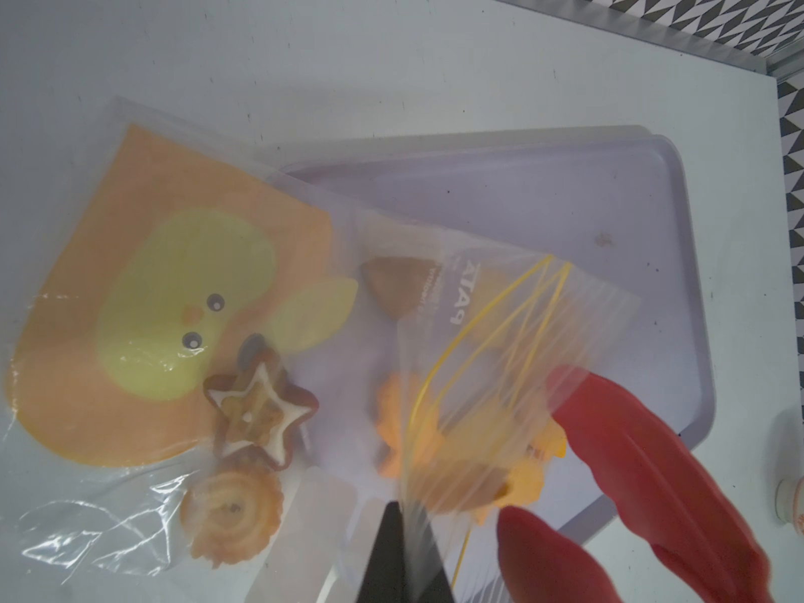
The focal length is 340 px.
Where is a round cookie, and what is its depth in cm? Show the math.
Location: (233, 516)
Edges: (218, 467), (249, 559)
Apparent span = √((249 − 218)² + (559 − 467)²) = 97 px
True span ≈ 4.1 cm
Depth = focal length × true span / apparent span = 340 × 4.1 / 97 = 14.4 cm
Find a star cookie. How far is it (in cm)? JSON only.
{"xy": [259, 413], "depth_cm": 15.1}
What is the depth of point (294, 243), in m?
0.165
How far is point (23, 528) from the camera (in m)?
0.132
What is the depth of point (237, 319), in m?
0.155
